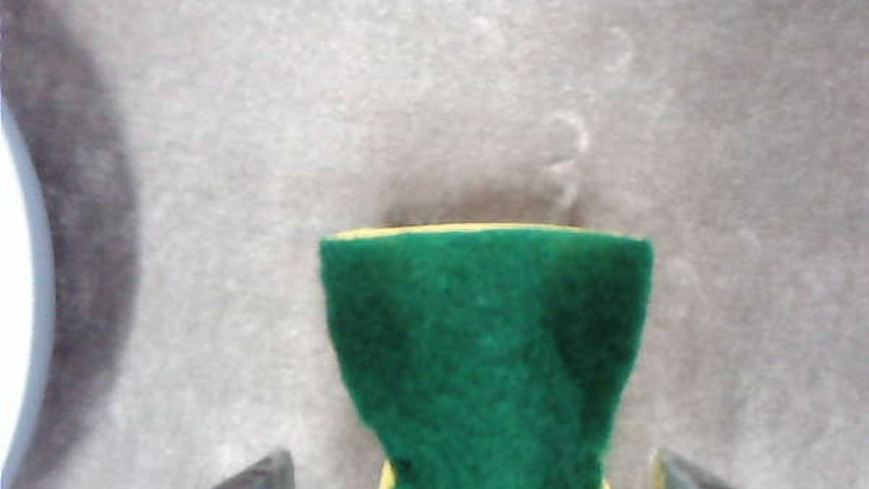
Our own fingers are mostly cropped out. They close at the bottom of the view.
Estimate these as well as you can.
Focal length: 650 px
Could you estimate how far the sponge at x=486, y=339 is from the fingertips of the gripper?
roughly 1.1 in
